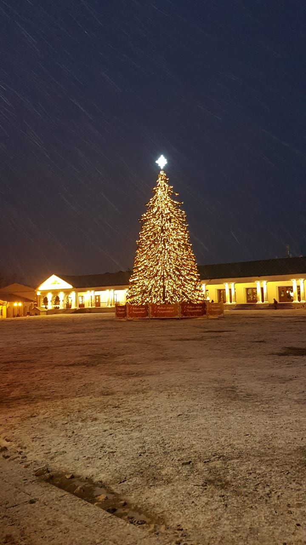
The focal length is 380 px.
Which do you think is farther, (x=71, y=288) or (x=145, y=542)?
(x=71, y=288)

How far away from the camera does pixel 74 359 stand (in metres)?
9.80

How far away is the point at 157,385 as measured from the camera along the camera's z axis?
21.0ft

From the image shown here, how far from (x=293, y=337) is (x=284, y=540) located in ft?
39.5

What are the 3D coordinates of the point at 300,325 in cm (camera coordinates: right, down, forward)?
(705, 255, 1842)

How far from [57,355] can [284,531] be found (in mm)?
9053

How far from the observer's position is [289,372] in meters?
7.20

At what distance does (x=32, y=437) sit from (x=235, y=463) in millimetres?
2165

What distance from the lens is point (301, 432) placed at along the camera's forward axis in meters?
3.97

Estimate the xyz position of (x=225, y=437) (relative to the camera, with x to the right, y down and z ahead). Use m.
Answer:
(0.73, 1.66, 3.90)

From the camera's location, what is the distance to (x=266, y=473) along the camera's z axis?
9.97 ft

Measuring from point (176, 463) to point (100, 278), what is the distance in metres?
56.5

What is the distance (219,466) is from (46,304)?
5755cm

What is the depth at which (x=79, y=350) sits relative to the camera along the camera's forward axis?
11.5 meters

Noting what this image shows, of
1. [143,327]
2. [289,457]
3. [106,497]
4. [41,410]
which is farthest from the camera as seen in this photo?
[143,327]

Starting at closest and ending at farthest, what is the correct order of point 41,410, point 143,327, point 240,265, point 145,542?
point 145,542, point 41,410, point 143,327, point 240,265

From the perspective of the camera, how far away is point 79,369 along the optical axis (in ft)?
27.1

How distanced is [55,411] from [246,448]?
2.65m

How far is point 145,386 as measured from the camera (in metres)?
6.40

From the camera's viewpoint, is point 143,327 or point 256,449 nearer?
point 256,449

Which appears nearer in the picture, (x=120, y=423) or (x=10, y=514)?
(x=10, y=514)

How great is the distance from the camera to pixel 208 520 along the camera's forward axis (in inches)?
95.9

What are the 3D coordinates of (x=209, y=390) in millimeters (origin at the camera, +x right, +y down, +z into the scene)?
(876, 1829, 5988)
